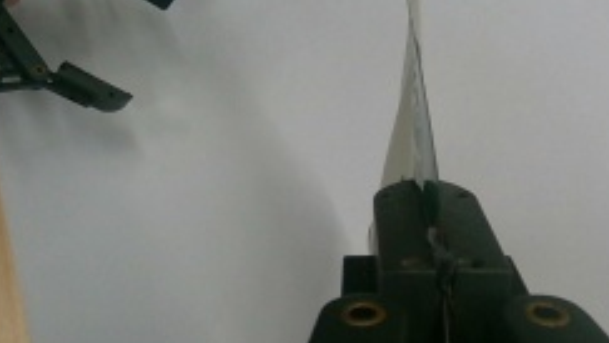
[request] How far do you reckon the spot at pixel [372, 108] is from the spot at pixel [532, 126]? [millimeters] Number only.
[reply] 105
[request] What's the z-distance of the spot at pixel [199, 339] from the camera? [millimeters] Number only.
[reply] 300
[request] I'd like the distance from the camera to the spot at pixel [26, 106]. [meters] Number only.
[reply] 0.374
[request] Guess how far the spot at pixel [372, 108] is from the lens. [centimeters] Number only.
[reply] 35.3
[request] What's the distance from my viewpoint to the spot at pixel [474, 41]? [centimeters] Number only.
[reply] 37.0
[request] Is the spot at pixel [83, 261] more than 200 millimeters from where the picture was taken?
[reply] Yes.
